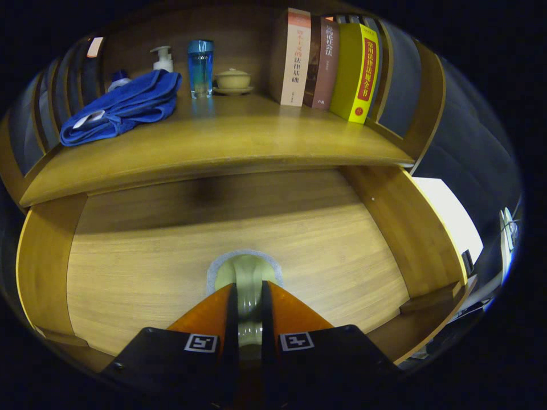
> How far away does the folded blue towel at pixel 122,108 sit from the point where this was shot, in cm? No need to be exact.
around 15 cm
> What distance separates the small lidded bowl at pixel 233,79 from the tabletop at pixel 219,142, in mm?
around 282 mm
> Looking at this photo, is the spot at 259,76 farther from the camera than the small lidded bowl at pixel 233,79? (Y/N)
Y
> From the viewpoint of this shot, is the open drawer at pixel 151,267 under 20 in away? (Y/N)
Y
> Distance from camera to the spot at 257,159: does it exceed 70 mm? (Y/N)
Y
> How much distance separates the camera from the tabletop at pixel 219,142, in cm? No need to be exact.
around 16 cm
